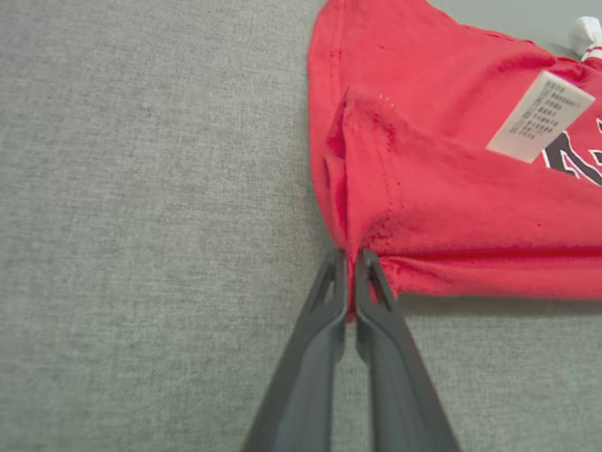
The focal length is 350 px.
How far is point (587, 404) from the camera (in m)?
0.14
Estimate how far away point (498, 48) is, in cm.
24.1
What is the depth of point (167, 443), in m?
0.10
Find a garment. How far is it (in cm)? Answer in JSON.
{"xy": [598, 222], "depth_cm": 17.0}
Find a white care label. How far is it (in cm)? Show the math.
Position in the image: (554, 103)
Edges: (515, 157), (569, 83)
Size in the image = sqrt((569 - 515)**2 + (157 - 83)**2) = 92 px
Physical size ~ 4.1 cm
Distance = focal length * physical size / size in the image = 350 * 4.1 / 92 = 15.6 cm
